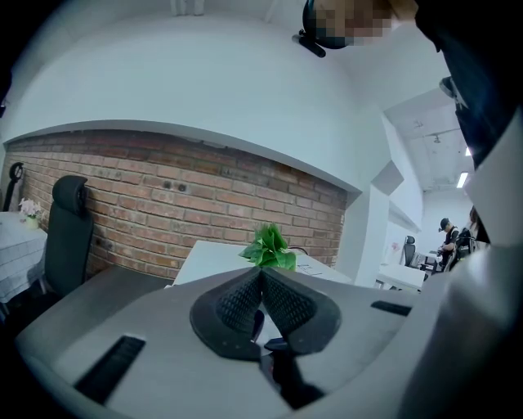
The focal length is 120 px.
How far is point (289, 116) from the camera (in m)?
0.512
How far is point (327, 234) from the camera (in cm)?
77.6
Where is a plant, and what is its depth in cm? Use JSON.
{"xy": [267, 248], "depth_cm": 30.2}
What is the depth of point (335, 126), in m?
0.625
